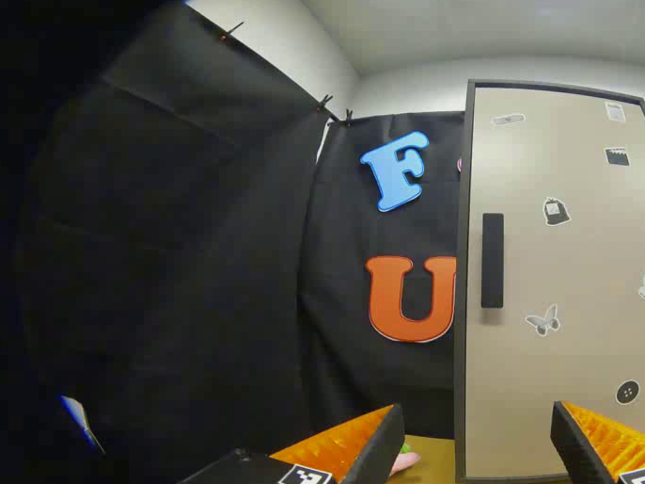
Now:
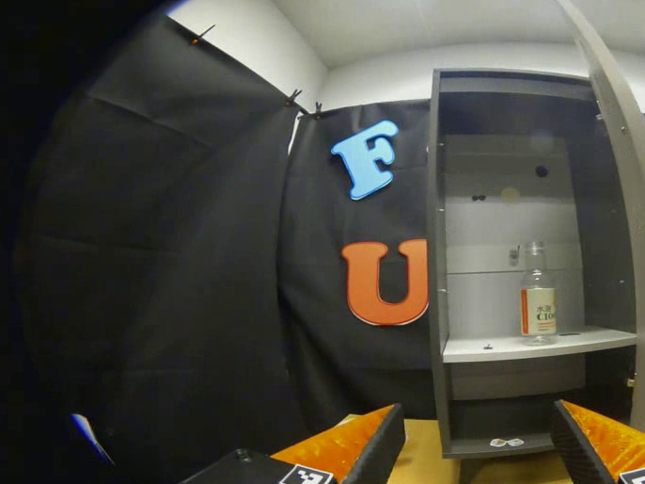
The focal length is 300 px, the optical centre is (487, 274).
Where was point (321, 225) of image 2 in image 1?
[346, 235]
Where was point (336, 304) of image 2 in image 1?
[357, 317]
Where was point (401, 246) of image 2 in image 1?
[427, 262]
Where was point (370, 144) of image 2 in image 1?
[400, 155]
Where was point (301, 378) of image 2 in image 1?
[314, 387]
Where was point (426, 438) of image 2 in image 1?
[439, 458]
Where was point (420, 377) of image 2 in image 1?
[440, 396]
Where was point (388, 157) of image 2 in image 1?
[418, 170]
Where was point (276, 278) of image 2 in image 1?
[297, 285]
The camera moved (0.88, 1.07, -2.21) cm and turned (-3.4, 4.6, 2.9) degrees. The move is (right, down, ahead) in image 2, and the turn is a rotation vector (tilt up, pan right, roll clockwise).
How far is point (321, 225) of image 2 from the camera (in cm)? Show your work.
Same point in image 1: (346, 235)
Lens distortion: too large to triangulate
Depth by eye: about 88.9 cm
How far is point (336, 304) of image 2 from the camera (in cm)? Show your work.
Same point in image 1: (357, 317)
Lens distortion: too large to triangulate
Depth by eye: about 85.7 cm
